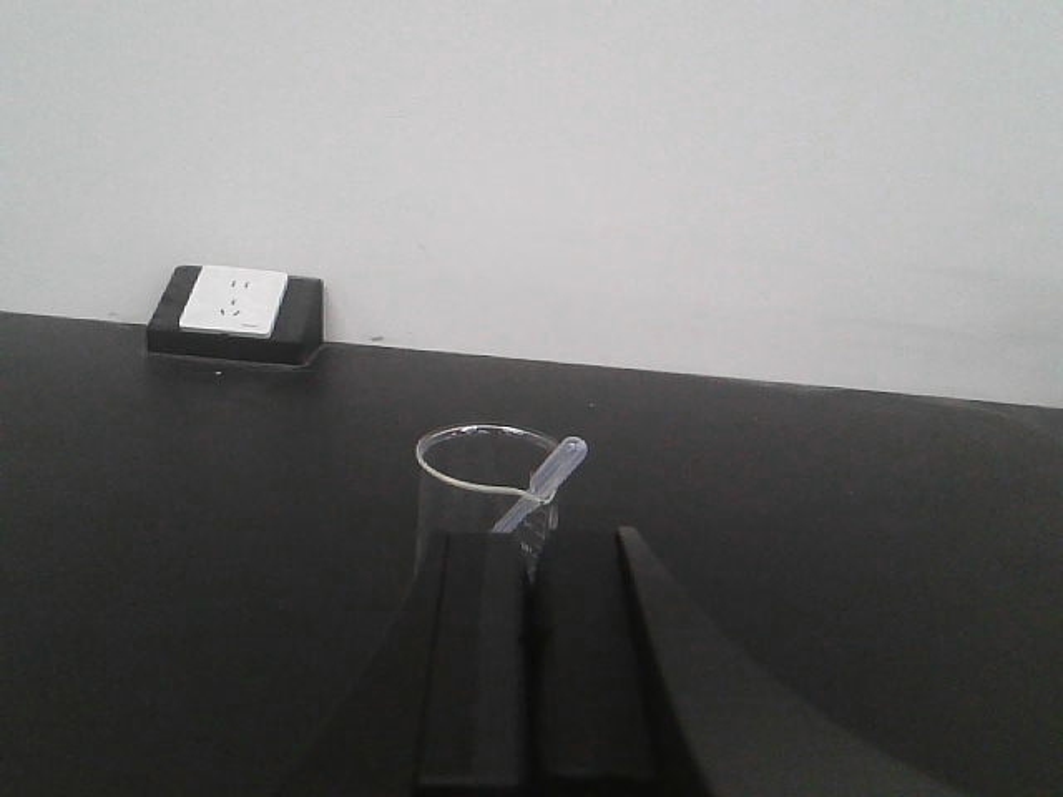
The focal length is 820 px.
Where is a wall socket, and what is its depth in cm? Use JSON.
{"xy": [230, 299], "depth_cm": 79.3}
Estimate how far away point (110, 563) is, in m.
0.422
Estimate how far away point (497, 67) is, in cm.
78.2
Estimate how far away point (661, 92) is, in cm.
78.8
